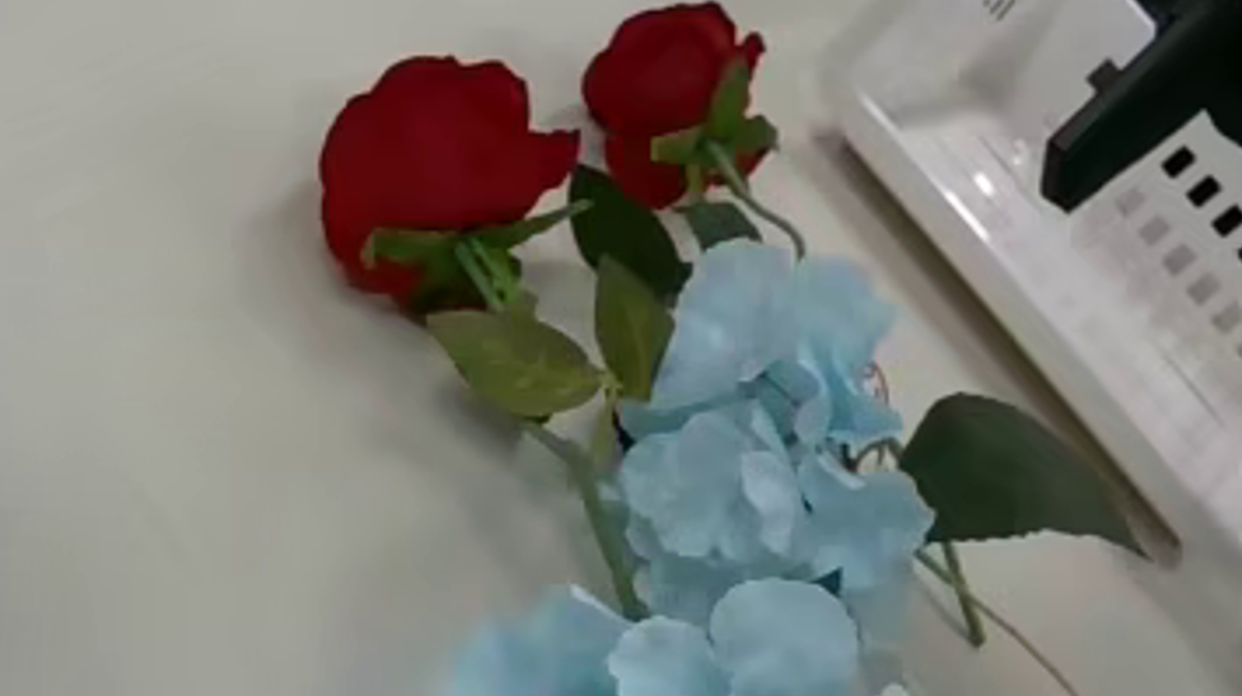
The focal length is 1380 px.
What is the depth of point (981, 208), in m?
0.81
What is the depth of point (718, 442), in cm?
33.0
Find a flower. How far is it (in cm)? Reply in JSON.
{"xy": [414, 141], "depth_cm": 45.2}
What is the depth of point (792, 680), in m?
0.30
